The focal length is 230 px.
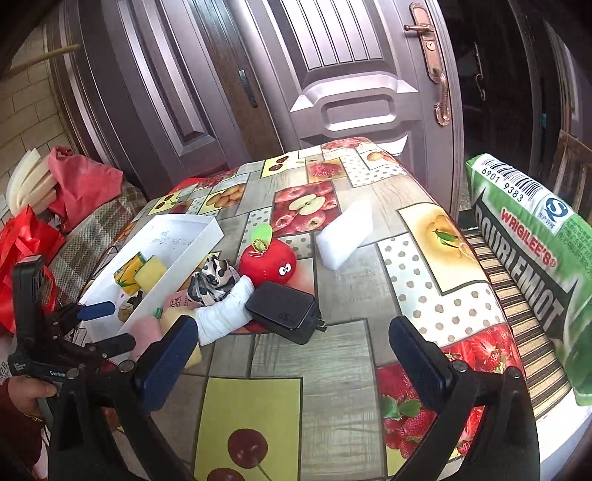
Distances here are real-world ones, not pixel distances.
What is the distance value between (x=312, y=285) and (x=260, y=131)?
0.64 m

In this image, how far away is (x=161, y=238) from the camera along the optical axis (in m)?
0.48

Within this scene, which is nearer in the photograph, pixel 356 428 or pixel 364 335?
pixel 356 428

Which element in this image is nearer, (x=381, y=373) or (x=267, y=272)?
(x=381, y=373)

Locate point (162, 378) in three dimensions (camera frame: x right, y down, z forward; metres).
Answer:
(-0.050, 0.048, 0.066)

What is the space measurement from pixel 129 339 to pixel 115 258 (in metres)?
0.36

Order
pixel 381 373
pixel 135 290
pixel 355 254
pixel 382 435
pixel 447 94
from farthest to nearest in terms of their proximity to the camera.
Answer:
pixel 447 94
pixel 135 290
pixel 355 254
pixel 381 373
pixel 382 435

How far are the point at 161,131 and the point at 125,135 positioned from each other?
6.89 inches

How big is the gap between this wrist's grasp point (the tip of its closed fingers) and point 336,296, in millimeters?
130

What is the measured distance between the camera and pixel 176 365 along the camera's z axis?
0.257ft

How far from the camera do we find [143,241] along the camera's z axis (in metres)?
0.48

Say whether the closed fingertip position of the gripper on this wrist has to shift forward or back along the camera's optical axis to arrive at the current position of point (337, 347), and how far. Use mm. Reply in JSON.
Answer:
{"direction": "forward", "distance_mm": 74}

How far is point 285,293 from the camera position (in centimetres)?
22.2

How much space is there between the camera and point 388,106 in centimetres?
69.3

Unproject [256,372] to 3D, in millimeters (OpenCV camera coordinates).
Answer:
(-37, 121, 203)

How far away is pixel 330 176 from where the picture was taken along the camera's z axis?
46.6 cm

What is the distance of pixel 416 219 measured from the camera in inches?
11.26

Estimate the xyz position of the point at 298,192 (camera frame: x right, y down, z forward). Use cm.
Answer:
(1.0, -11.7, 45.0)

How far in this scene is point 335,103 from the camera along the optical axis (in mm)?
721

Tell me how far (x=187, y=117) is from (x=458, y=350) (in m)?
1.09

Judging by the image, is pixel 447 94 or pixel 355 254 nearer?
pixel 355 254

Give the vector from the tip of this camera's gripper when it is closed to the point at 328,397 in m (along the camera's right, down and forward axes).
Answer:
(0.030, 0.091, 0.039)

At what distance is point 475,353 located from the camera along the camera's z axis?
0.14 meters

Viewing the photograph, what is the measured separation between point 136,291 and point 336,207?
398mm

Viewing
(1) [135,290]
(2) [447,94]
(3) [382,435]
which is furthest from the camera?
(2) [447,94]

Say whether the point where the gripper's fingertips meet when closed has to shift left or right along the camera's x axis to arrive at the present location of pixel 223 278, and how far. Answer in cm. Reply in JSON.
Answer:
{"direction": "left", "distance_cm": 7.5}

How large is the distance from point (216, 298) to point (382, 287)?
181 mm
